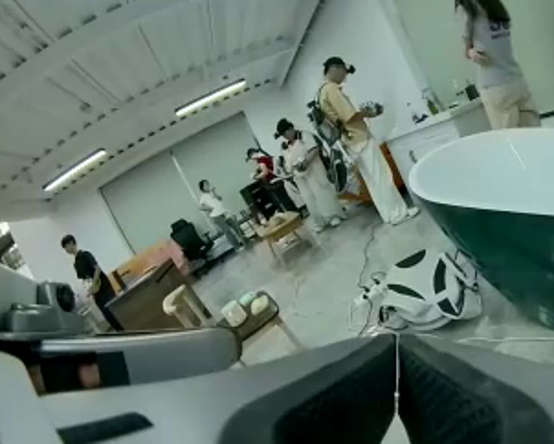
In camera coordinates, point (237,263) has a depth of 4.83 m.
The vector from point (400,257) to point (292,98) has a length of 4.34 m.
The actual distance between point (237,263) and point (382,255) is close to 3.16 m.
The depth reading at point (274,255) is 3.95 m.
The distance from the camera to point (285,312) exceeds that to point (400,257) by 0.35 m.
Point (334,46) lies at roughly 3.26 m from the camera.
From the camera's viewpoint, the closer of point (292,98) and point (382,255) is point (382,255).
